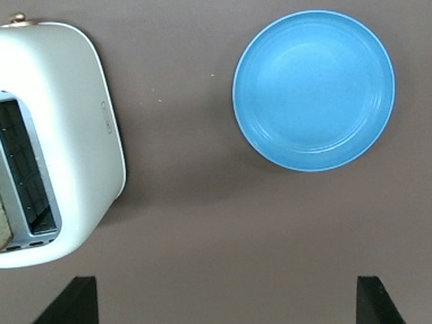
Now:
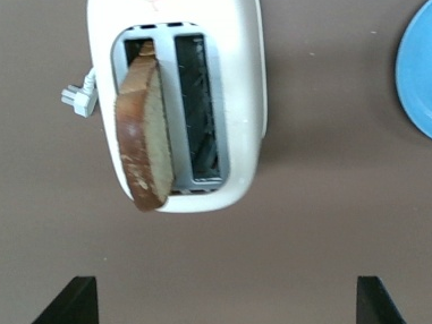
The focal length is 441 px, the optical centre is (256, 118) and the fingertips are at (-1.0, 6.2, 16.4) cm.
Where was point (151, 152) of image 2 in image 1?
out of view
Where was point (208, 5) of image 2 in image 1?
[15, 73]
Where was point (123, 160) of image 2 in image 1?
out of view
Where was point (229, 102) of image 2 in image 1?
[50, 158]
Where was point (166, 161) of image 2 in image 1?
out of view
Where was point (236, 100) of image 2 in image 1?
[57, 155]
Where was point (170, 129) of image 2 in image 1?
[1, 189]
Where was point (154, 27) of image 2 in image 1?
out of view
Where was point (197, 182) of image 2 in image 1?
[35, 235]
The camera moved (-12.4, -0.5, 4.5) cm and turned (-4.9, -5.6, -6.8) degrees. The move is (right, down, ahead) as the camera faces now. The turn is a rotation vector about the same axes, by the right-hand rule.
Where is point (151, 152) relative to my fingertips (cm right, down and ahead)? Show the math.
Same point in image 1: out of view, so can't triangulate
Depth by eye ≈ 31.6 cm
Right of the camera = (x − centre x) × depth ÷ focal length = (151 − 256) × 31.6 ÷ 441 = -7.5 cm
Down from the camera = (y − centre y) × depth ÷ focal length = (152 − 118) × 31.6 ÷ 441 = 2.4 cm
Offset = (right, down, depth) − fingertips = (-7.5, 2.4, 31.6) − (-1.0, 6.2, 16.4) = (-6.5, -3.8, 15.2) cm
Between the fingers? no
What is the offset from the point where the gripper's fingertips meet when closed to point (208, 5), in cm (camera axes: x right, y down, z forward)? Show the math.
Same point in image 1: (15, 73)
Lens distortion: small
With the camera's turn undone = (15, 73) rotated by (4.9, 5.6, 6.8) degrees = (74, 12)
Shift in x = 74 − 208 = -134 px
Pixels from centre = 74 − 256 = -182 px
Depth = (focal length × move right − pixels from centre × move ahead) ÷ shift = (441 × (-12.4) − (-182) × 4.5) ÷ (-134) = (-5468.4 − (-819)) ÷ (-134) = -4649.4 ÷ (-134) = 34.7 cm
Right of the camera = (x − centre x) × depth ÷ focal length = (208 − 256) × 34.7 ÷ 441 = -3.8 cm
Down from the camera = (y − centre y) × depth ÷ focal length = (5 − 118) × 34.7 ÷ 441 = -8.9 cm
Offset = (right, down, depth) − fingertips = (-3.8, -8.9, 34.7) − (-1.0, 6.2, 16.4) = (-2.8, -15.1, 18.3) cm
Between the fingers? no
